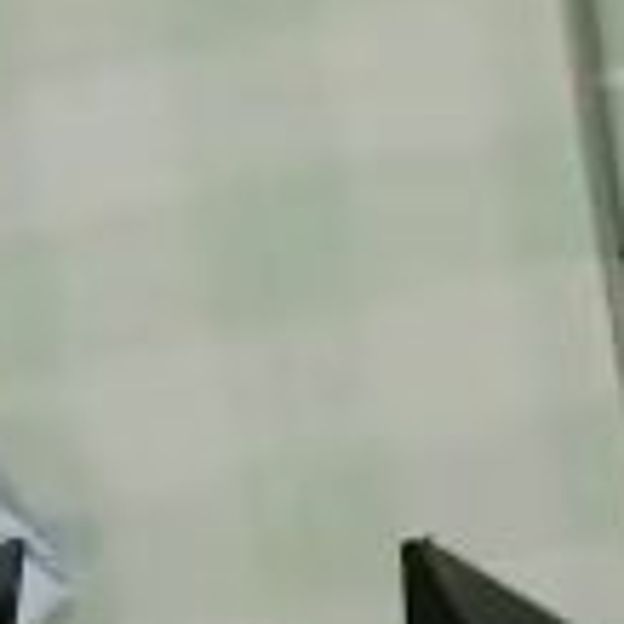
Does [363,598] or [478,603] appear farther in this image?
[363,598]

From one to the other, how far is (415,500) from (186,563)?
67 mm

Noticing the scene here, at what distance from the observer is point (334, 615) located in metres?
0.37

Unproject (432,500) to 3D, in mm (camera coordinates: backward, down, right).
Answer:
(-374, 53, 34)

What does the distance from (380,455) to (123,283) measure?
87 millimetres

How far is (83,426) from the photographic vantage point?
365 millimetres

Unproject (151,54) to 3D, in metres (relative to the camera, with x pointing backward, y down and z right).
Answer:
(-0.366, -0.072, -0.045)

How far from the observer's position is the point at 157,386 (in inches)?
14.43

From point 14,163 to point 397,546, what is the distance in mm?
153

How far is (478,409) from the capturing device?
1.228 feet

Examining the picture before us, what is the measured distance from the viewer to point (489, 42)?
14.71 inches

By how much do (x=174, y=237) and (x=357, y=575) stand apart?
0.11 metres

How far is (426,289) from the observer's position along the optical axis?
0.37 metres

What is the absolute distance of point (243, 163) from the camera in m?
0.37

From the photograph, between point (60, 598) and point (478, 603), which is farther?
point (60, 598)

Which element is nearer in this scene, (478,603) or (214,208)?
(478,603)

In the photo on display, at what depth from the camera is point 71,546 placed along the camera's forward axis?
36.6 centimetres

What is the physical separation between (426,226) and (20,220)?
11.4 centimetres

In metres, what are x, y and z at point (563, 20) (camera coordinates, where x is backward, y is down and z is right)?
(-0.376, -0.082, 0.070)

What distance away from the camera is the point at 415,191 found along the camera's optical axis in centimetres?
37.2

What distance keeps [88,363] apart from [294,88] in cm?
9.6
